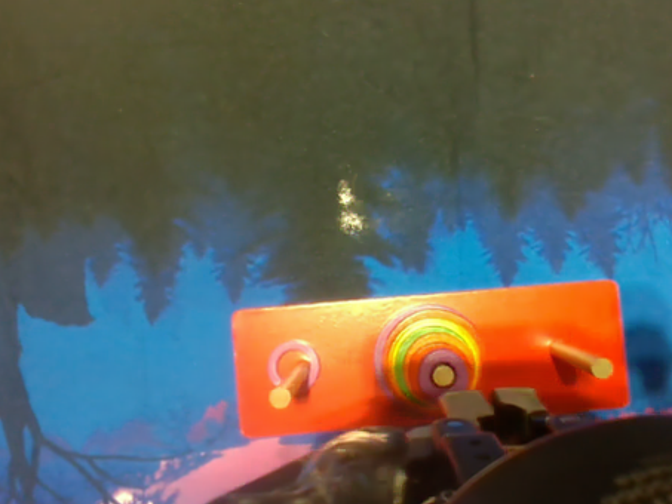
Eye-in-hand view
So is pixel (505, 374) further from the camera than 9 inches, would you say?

yes

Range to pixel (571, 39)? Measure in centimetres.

32 centimetres

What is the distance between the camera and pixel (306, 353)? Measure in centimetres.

31 centimetres

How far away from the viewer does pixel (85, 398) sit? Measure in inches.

13 inches

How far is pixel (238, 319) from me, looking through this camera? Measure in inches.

12 inches

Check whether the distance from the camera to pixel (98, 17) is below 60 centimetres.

yes

